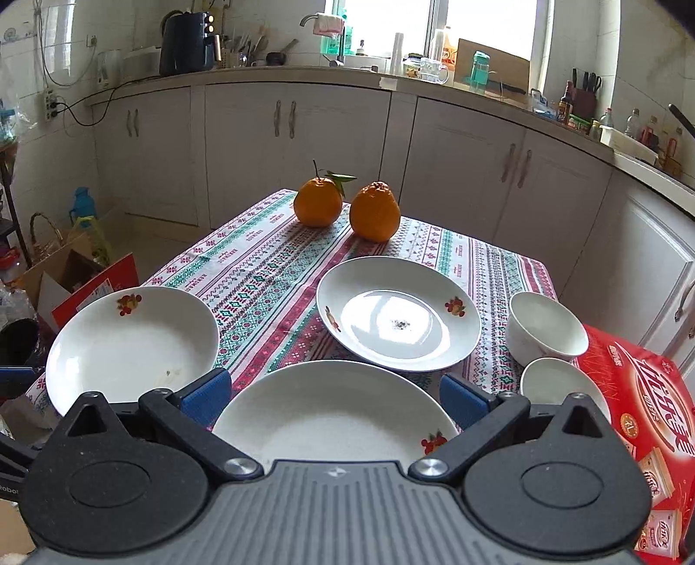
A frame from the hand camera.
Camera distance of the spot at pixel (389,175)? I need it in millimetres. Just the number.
1085

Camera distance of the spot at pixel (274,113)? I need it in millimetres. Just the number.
1047

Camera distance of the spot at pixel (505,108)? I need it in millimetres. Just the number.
794

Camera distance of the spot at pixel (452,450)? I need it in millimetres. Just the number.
64

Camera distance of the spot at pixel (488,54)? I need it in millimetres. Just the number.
1022

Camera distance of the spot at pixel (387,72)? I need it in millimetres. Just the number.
1218

